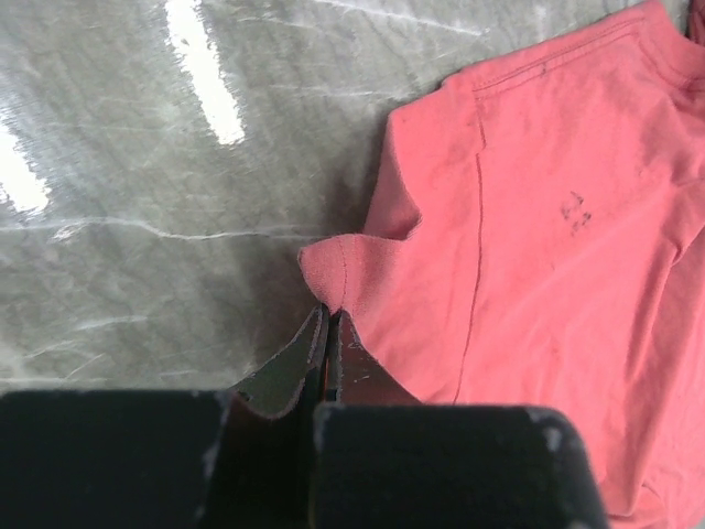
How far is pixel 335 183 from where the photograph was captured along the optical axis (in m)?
0.214

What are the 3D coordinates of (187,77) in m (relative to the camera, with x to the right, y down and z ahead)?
(-0.066, -0.077, 0.174)

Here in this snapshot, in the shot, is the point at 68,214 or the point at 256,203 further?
the point at 256,203

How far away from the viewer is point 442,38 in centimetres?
21.8

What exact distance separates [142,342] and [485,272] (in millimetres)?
199

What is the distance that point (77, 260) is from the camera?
0.573 feet

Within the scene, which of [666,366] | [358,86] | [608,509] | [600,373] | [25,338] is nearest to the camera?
[25,338]

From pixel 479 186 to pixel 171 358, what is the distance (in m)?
0.191

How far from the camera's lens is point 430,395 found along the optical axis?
0.276 metres

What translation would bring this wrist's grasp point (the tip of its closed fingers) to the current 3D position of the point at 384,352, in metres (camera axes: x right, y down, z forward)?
(0.026, 0.031, 0.099)

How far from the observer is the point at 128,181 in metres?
0.175

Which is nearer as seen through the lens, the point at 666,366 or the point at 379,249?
the point at 379,249

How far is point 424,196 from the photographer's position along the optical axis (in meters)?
0.234

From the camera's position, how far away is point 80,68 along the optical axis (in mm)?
158

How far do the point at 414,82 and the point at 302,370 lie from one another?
17.7 centimetres

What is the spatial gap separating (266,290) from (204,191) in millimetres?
56

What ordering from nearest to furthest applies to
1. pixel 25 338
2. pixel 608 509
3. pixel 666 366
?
pixel 25 338
pixel 666 366
pixel 608 509

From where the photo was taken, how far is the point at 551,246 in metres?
0.294

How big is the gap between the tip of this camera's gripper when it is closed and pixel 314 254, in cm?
2.6

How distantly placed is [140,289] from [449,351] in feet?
0.611

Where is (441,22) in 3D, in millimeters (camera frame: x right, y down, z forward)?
(45, -123, 215)

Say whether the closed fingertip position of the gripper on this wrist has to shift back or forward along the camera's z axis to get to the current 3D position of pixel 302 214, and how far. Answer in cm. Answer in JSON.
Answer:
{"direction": "forward", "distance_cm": 6.2}

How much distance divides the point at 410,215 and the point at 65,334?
0.532 ft

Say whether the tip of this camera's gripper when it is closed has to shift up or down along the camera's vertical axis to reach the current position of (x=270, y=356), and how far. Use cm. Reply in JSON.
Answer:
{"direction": "down", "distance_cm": 2.9}

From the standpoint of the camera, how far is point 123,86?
165 millimetres

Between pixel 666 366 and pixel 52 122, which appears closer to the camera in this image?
pixel 52 122

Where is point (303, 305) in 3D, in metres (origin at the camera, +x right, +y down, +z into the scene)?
(-0.025, 0.020, 0.225)
